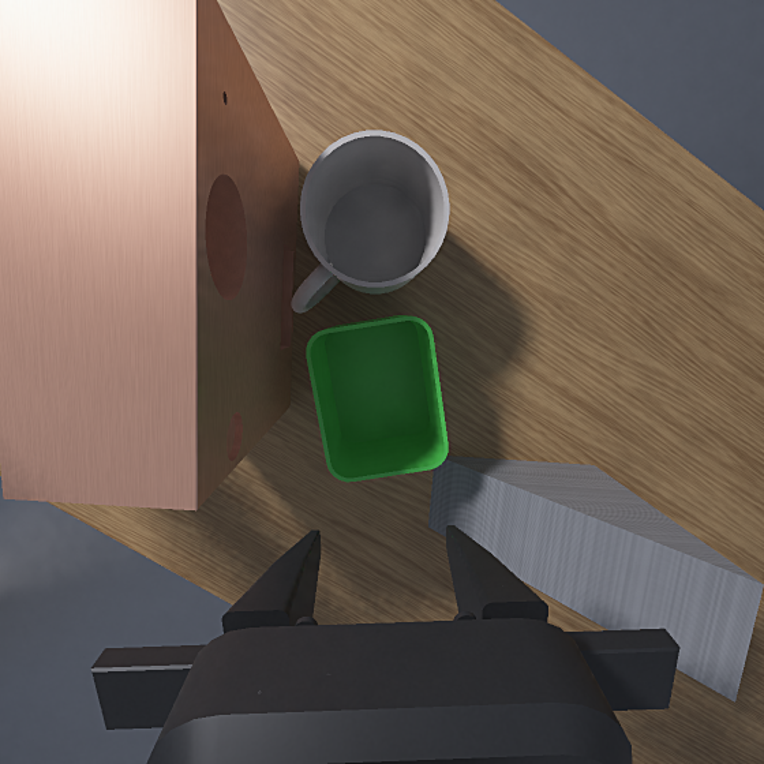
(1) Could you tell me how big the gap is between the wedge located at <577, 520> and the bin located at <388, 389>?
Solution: 2 centimeters
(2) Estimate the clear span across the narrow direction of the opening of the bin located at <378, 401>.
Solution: 8 centimeters
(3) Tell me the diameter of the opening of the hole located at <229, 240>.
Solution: 5 centimeters
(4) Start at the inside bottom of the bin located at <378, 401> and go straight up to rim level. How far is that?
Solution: 8 centimeters
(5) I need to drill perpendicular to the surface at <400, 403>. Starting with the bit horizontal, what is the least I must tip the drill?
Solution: 90°
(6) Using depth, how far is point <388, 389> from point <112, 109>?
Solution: 25 centimeters
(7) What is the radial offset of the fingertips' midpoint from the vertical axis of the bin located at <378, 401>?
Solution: 2 centimeters
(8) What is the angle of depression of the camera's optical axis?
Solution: 80°
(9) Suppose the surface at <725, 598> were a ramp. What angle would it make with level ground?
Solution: 49°
